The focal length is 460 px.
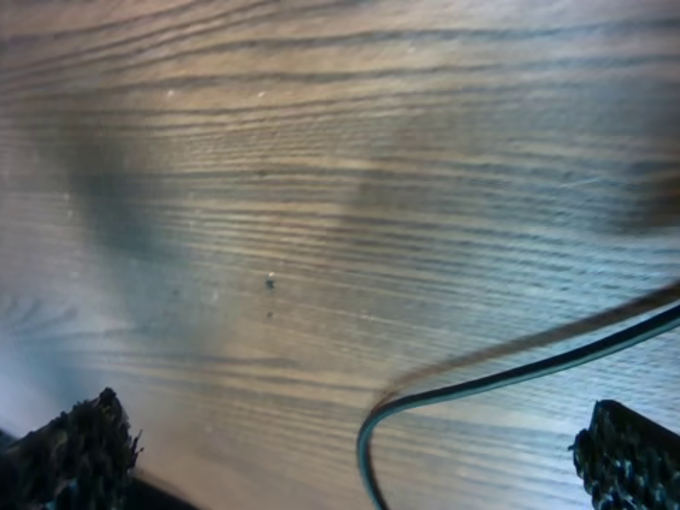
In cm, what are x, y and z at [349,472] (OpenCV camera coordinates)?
(0.5, 11.2, 23.6)

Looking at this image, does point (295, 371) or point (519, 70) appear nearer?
point (519, 70)

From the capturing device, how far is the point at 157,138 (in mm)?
183

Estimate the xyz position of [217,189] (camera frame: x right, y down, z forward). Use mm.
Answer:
(-47, -25, 181)

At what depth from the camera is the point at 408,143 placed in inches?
5.11

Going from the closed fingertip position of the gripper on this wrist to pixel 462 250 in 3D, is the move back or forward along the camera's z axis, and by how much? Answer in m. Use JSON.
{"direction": "forward", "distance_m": 0.043}

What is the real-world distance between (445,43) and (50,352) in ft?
1.292

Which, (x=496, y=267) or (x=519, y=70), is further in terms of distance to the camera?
(x=496, y=267)

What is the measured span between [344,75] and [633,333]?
10.8cm

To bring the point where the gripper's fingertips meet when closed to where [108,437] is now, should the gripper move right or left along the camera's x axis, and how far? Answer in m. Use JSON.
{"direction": "left", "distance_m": 0.048}

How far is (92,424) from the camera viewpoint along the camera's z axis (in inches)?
3.26

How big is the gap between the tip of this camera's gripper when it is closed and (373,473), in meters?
0.150

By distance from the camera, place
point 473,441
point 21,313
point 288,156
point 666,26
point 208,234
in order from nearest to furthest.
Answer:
point 666,26
point 288,156
point 473,441
point 208,234
point 21,313

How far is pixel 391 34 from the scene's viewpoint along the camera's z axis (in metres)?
0.117

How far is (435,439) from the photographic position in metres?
0.188

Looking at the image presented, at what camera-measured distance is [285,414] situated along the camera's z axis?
0.240 meters

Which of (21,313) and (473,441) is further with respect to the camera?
(21,313)

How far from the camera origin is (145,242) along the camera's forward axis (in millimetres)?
226

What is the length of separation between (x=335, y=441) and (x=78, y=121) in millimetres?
188

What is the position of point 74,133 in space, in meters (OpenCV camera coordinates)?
(-0.118, -0.054, 0.211)

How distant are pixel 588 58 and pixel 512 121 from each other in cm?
2.1

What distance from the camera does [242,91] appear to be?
0.151 m

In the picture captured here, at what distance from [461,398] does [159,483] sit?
0.348m

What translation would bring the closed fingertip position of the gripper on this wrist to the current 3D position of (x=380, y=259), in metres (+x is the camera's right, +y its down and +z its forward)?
(0.008, -0.033, 0.061)

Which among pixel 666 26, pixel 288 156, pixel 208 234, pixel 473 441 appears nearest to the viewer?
pixel 666 26

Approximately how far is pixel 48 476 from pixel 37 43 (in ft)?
0.616

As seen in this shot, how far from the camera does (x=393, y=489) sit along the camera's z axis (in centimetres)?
22.4
